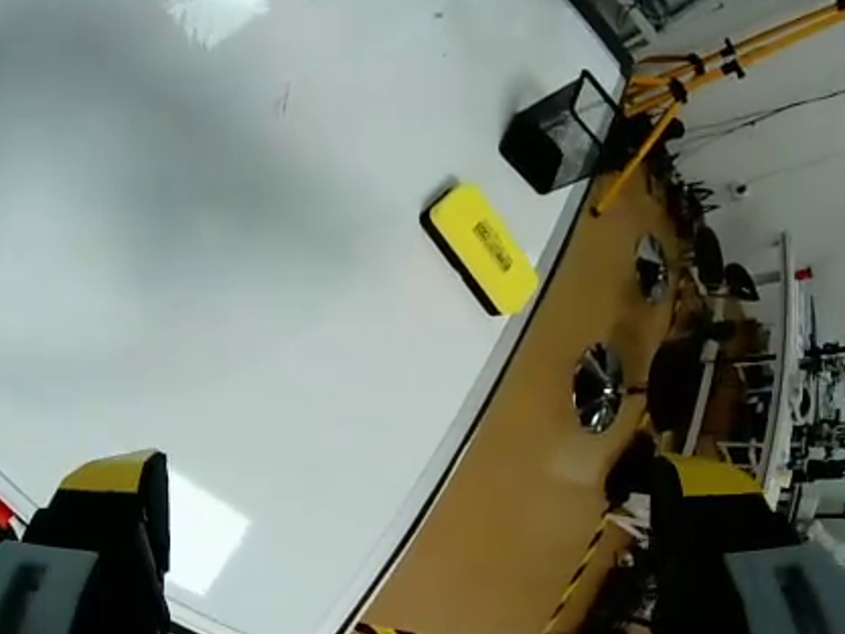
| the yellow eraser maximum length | 0.11 m |
